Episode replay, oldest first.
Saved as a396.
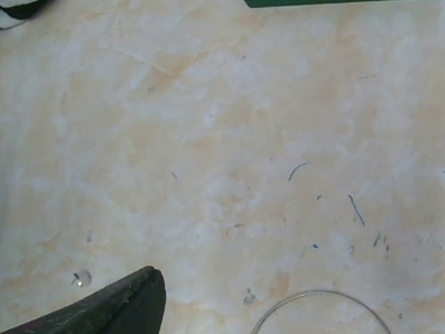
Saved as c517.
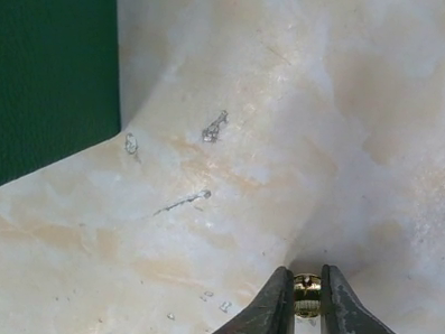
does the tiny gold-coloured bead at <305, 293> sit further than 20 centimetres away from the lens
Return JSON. {"value": false}
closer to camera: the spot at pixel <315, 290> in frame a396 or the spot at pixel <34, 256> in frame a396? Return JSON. {"value": "spot at pixel <315, 290> in frame a396"}
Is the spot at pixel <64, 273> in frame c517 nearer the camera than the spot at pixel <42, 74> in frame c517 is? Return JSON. {"value": false}
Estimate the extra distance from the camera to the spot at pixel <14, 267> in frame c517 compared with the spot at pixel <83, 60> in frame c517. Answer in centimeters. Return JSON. {"value_cm": 4.5}
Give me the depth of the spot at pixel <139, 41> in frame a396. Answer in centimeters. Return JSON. {"value_cm": 45.9}
